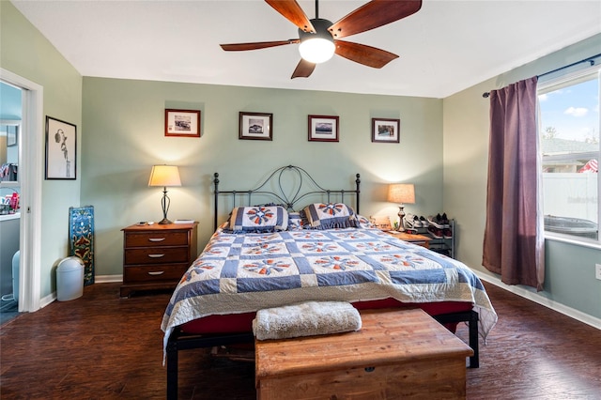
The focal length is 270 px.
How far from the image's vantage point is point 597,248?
2318 mm

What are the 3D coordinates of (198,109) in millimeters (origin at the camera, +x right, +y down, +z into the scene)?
(-1300, -1157, 3510)

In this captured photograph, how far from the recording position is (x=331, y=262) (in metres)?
1.85

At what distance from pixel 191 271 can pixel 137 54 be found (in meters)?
2.47

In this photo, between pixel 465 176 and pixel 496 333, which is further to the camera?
pixel 465 176

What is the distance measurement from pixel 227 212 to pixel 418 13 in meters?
2.88

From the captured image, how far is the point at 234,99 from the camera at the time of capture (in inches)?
141

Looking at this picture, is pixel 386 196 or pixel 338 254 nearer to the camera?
pixel 338 254

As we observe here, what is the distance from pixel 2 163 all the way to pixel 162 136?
2066 mm

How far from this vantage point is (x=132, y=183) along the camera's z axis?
3.40 metres

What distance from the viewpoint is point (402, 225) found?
3.67 meters

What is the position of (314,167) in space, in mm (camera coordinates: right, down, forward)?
(187, -444, 3770)

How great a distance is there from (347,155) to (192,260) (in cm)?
248

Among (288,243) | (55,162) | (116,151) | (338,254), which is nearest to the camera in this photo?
(338,254)

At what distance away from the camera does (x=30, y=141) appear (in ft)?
8.43

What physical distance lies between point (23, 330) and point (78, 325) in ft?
1.23

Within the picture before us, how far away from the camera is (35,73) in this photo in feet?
8.27

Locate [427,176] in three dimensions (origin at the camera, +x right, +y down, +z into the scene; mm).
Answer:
(1885, -341, 4074)

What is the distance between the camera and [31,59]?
247 centimetres

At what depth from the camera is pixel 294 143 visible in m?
3.72

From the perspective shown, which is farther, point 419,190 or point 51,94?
point 419,190

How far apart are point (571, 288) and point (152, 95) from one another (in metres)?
4.88

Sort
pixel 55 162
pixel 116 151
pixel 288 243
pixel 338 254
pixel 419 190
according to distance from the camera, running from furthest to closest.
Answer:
pixel 419 190 → pixel 116 151 → pixel 55 162 → pixel 288 243 → pixel 338 254
